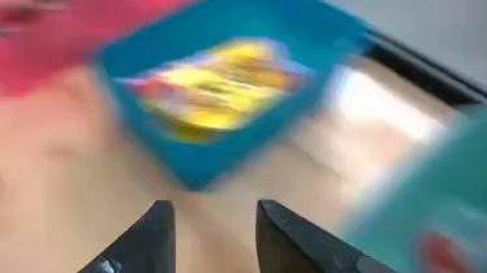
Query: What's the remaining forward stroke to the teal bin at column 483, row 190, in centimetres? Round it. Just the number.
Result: 15
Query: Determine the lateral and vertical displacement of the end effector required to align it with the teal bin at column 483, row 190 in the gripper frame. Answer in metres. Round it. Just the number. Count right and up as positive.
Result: [+0.18, -0.06]
